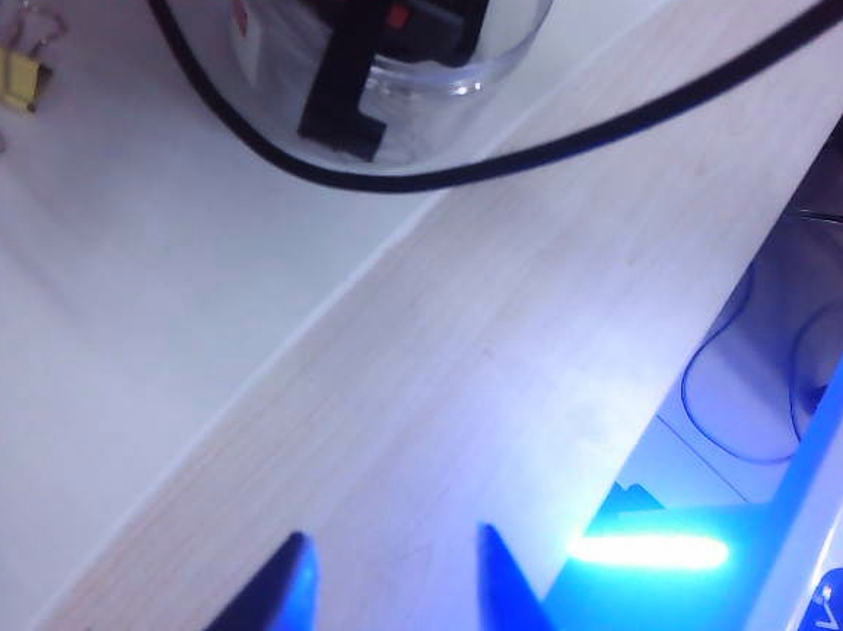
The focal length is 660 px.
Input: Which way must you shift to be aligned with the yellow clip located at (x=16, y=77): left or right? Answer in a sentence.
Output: To bring the tool in line with the yellow clip located at (x=16, y=77), nudge it left.
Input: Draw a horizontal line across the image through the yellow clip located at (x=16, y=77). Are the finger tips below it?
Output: Yes.
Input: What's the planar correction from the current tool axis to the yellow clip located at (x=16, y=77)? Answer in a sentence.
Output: The sideways and vertical offset from the gripper's axis to the yellow clip located at (x=16, y=77) is 0.130 meters left and 0.035 meters up.
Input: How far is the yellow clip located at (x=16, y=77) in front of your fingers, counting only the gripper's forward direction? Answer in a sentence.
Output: The gripper's remaining advance to be level with the yellow clip located at (x=16, y=77) is 0.144 meters.
